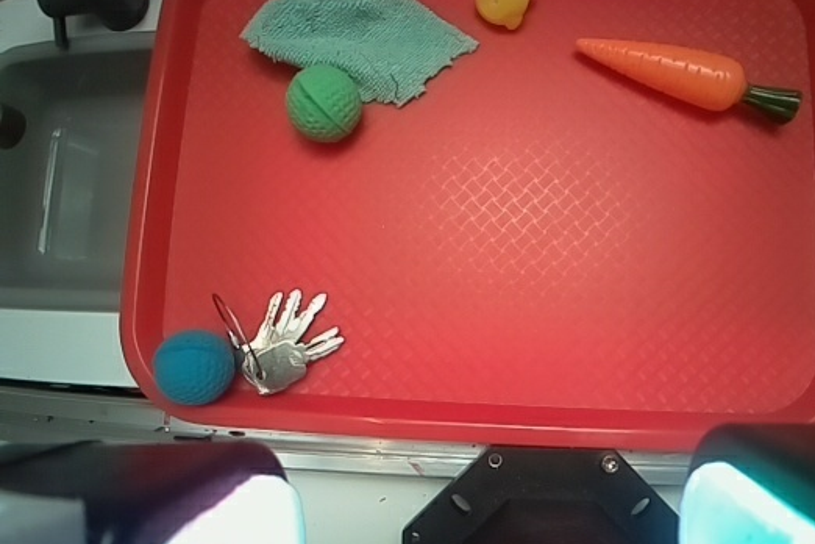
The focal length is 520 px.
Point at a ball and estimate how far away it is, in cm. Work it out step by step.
Pixel: (192, 361)
Edge pixels: (153, 368), (234, 368)
Apparent size = 234 − 153 = 81 px
Actual size ≈ 4.1 cm
Depth = focal length × actual size / apparent size = 520 × 4.1 / 81 = 26.3 cm
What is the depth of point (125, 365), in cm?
30.0
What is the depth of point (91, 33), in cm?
33.4
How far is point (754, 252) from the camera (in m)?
0.29
